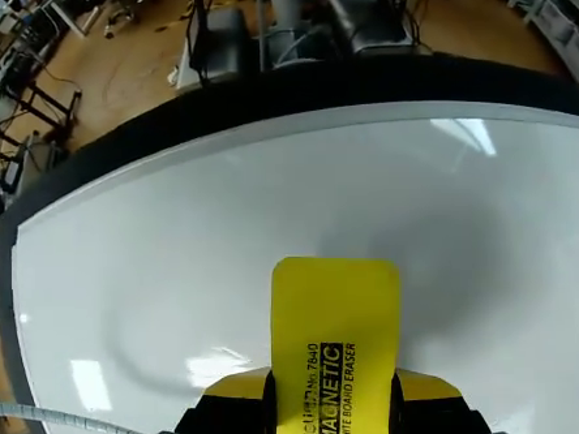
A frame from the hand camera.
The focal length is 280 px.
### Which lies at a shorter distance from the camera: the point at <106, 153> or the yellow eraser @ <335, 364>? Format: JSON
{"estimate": "yellow eraser @ <335, 364>"}

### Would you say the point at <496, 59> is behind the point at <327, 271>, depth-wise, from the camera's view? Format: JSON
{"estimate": true}

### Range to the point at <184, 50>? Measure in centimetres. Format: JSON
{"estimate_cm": 85.4}

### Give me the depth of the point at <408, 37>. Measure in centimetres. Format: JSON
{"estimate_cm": 70.3}

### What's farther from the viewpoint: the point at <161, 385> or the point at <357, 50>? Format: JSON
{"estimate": "point at <357, 50>"}

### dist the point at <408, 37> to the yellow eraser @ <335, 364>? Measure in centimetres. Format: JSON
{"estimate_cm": 96.8}

